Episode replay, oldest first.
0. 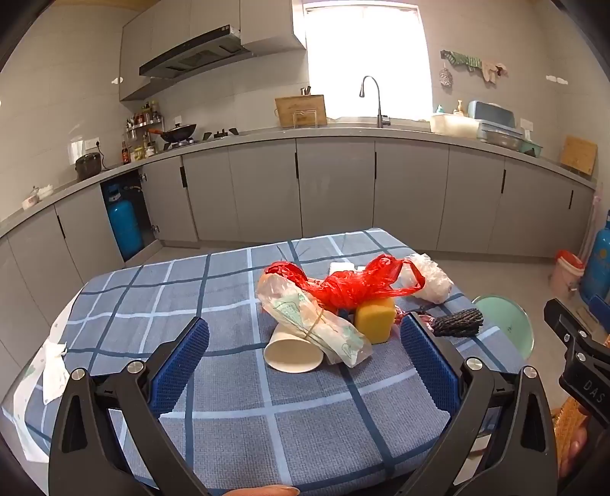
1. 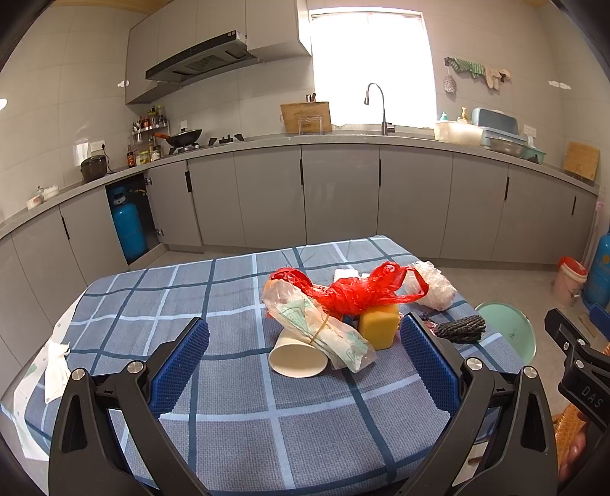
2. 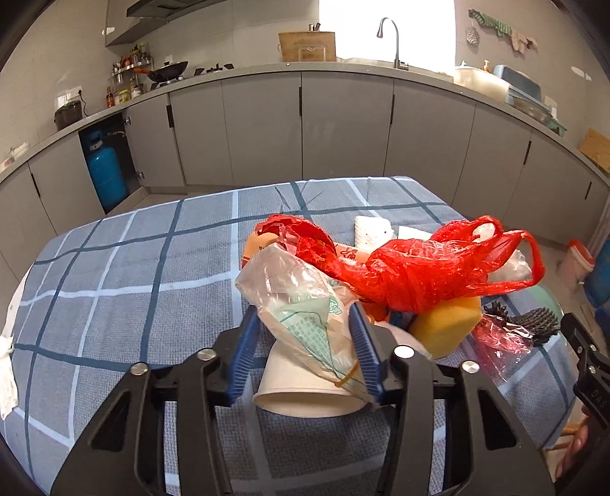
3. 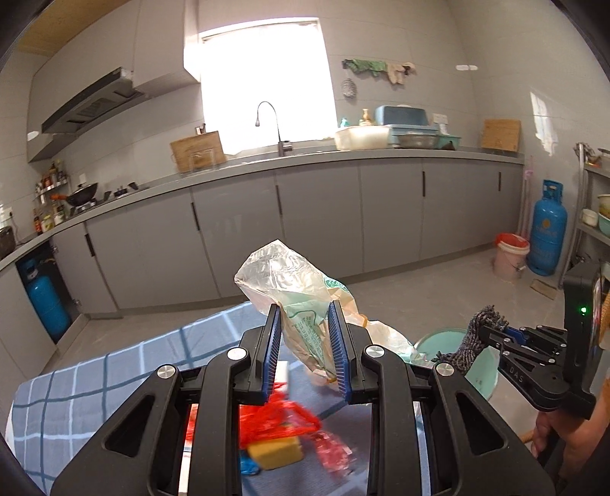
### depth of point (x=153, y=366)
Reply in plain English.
34.1 centimeters, roughly.

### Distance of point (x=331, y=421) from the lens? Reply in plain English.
It's 24.9 centimeters away.

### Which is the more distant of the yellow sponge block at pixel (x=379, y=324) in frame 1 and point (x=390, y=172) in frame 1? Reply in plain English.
Point (x=390, y=172) in frame 1 is the more distant one.

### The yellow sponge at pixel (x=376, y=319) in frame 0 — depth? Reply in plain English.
Estimated at 29.3 centimeters.

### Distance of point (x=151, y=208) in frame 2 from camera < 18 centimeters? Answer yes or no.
No

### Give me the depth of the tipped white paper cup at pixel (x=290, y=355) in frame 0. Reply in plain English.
Maybe 27.4 centimeters.

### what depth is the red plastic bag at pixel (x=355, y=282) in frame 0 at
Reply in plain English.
It's roughly 28.9 centimeters from the lens.

